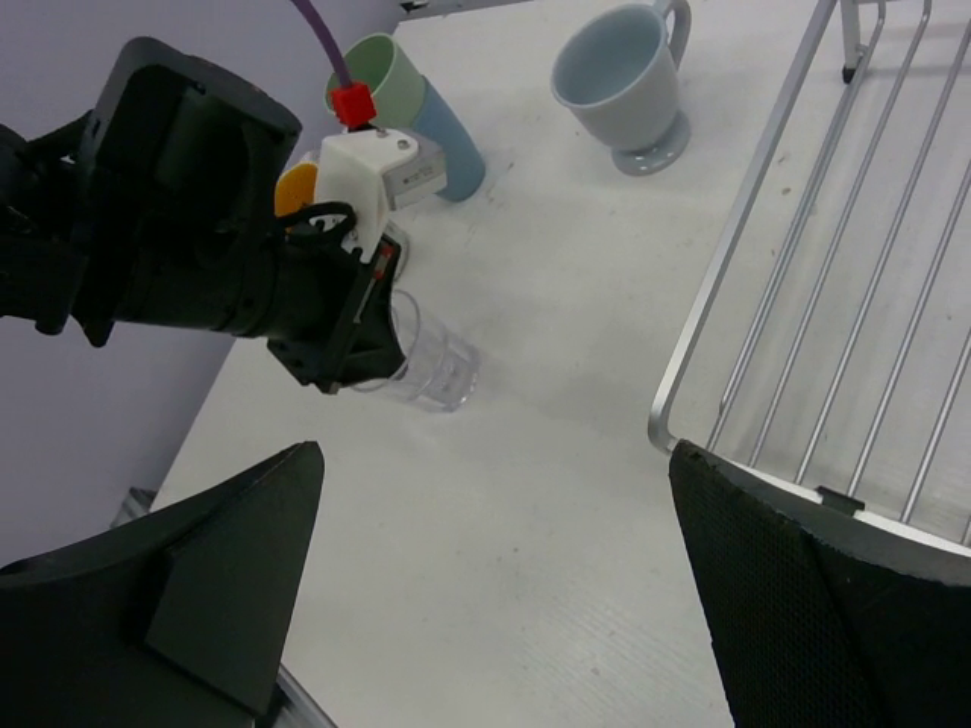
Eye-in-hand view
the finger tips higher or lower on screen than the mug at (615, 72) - Lower
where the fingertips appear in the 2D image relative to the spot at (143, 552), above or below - Above
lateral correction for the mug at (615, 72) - Right
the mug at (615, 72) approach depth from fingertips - 0.380 metres
